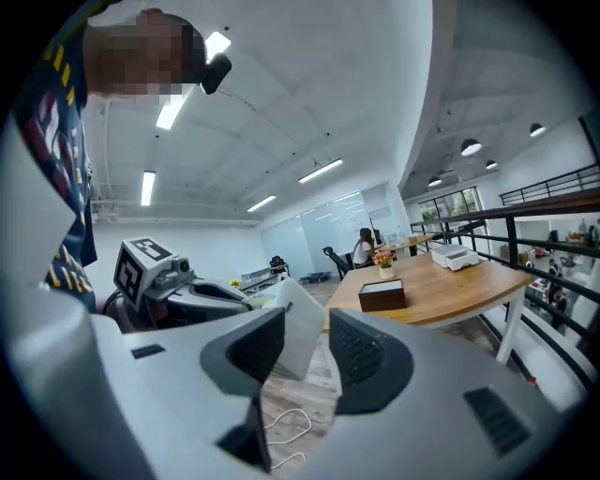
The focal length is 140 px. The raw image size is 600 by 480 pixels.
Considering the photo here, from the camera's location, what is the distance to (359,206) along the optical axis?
12.930 feet

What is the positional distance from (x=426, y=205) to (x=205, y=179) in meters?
8.491

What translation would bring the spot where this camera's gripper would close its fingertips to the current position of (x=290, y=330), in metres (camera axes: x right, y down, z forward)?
(-0.007, 0.041, 0.021)

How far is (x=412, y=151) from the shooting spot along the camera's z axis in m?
1.769

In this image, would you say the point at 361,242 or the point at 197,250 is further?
the point at 197,250

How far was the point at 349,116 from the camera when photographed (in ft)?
8.376

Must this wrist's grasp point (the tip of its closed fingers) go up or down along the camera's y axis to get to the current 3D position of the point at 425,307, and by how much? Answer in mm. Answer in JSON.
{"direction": "down", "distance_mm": 227}

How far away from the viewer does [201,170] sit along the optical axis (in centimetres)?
306.3

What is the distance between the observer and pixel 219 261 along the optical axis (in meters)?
4.215

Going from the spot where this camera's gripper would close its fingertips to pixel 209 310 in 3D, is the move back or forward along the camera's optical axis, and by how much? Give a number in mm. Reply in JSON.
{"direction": "forward", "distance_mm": 26}

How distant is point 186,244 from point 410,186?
8473mm

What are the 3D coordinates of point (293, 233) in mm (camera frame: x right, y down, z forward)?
(-359, -134, 4957)

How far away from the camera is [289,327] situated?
128 millimetres

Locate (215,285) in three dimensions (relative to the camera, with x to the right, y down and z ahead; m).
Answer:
(-0.136, 0.073, 0.189)

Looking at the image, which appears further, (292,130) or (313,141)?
(313,141)

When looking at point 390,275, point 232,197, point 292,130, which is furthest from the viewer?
point 232,197

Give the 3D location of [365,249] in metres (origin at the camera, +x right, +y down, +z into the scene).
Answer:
(0.978, 0.195, 2.155)

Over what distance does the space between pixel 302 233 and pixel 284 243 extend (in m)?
0.807

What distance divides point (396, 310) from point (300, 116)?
347.1 centimetres

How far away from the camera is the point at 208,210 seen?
13.151 ft

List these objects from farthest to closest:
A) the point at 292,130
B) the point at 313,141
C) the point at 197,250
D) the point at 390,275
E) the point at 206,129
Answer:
the point at 197,250
the point at 313,141
the point at 292,130
the point at 206,129
the point at 390,275

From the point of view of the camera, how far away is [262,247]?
5.678 metres

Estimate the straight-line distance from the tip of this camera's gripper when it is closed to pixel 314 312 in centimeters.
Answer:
6.6

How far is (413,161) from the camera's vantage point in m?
2.127

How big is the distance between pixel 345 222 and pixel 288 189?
91.04 inches

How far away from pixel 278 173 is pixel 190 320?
4.449 metres

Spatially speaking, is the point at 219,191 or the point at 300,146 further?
the point at 219,191
